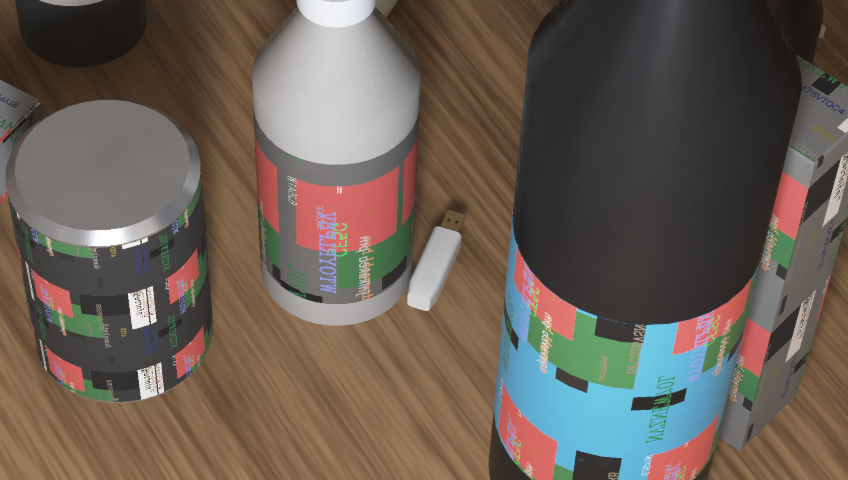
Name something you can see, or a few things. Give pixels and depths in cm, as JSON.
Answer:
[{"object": "plug", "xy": [436, 262], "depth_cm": 92.3}]

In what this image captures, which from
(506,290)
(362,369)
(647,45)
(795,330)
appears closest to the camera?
(647,45)

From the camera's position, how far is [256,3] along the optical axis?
103.5 cm

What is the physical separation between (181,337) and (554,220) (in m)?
0.217

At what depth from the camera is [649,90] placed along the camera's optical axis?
657 mm

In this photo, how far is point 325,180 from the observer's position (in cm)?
84.2

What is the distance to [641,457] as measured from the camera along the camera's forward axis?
0.790 metres

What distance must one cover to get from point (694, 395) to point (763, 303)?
60 mm

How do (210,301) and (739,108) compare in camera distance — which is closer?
(739,108)

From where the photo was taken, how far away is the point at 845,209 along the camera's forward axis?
2.631 ft

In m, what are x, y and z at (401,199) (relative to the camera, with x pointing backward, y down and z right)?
(-0.872, -0.016, -0.009)

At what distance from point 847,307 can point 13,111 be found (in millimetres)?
370

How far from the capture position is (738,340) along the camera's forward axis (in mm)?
771

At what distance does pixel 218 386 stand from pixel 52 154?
0.422 ft

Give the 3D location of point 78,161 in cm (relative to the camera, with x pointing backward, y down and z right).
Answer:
(-82.3, -3.0, -13.1)

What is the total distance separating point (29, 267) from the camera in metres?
0.835

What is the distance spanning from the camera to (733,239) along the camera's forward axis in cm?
70.3

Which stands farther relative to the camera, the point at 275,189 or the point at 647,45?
the point at 275,189
